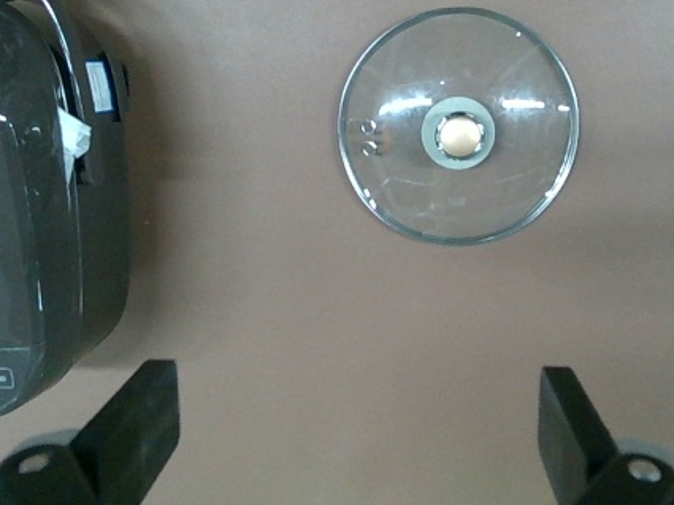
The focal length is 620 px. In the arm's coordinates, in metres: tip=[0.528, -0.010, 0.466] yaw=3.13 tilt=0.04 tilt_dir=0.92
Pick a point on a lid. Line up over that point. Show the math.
Lid: at (459, 121)
Where the gripper would land: (400, 171)
Offset right in the image ≈ 0.056 m
Offset up in the image ≈ 0.053 m
Image right, in the arm's axes = (cos(yaw), sin(yaw)) = (cos(3.13), sin(3.13)) = (-1.000, 0.012)
Image up, in the arm's axes = (-sin(yaw), cos(yaw)) = (-0.012, -1.000)
Move = offset right * image right + offset up * image up = 0.056 * (-1.000, 0.012) + 0.053 * (-0.012, -1.000) = (-0.057, -0.052) m
New position = tip + move = (0.528, -0.010) + (-0.057, -0.052) = (0.471, -0.062) m
Length of the move = sqrt((-0.057)^2 + (-0.052)^2) = 0.077 m
Lined up to begin with (within 0.02 m)? 0.077 >= 0.02, so no
